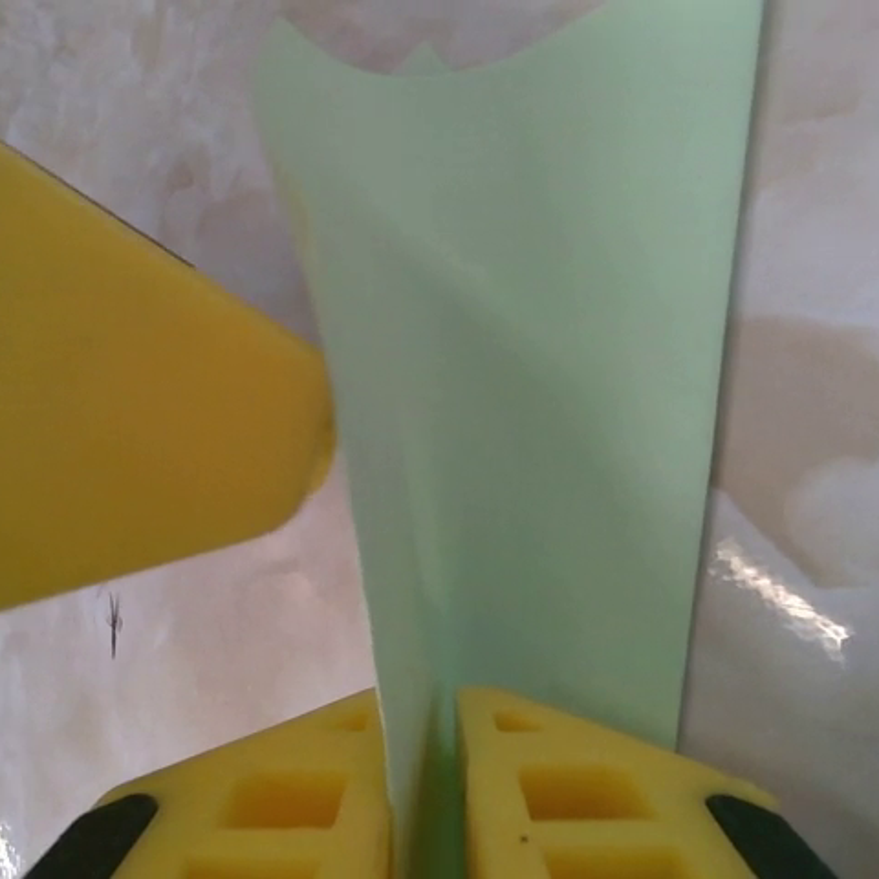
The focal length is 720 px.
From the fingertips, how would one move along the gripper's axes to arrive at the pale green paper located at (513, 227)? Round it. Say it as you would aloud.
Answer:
Right by one centimetre, up by five centimetres, forward by four centimetres.
